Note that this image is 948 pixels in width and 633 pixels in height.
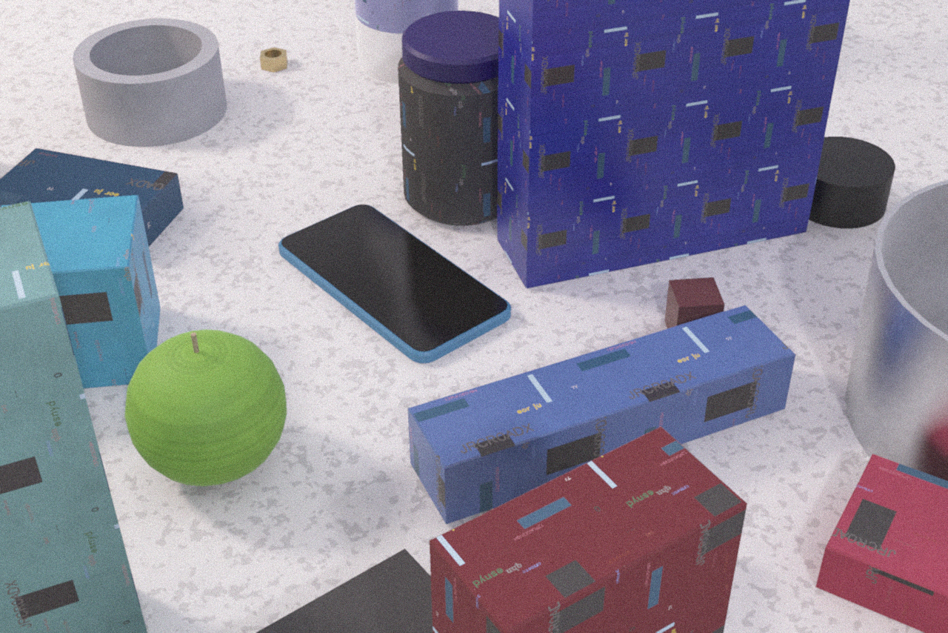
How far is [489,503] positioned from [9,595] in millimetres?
224

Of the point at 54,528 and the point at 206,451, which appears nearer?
the point at 54,528

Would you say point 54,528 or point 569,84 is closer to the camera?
point 54,528

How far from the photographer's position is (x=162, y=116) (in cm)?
85.4

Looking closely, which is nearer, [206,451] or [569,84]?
[206,451]

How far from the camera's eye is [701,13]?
0.66 m

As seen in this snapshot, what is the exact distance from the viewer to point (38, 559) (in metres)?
0.46

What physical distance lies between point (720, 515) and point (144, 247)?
42.0 centimetres

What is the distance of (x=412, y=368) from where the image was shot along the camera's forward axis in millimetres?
683

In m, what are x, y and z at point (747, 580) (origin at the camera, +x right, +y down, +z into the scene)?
(0.122, 0.118, 0.569)

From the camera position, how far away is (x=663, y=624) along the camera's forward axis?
0.37 m

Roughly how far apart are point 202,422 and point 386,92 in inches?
16.32

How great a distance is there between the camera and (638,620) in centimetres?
36.1

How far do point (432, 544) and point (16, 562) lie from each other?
0.19 m

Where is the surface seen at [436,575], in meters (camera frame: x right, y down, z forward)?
(-0.010, 0.072, 0.355)

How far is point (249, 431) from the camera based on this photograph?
58.2 centimetres

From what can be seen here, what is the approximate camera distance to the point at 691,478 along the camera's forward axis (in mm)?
367
